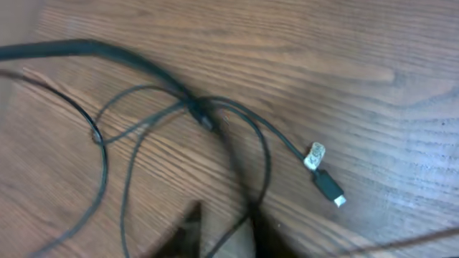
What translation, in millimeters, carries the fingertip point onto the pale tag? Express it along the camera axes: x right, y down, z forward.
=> (67, -13, 88)
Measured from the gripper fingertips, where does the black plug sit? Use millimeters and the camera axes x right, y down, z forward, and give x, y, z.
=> (75, 12, 77)
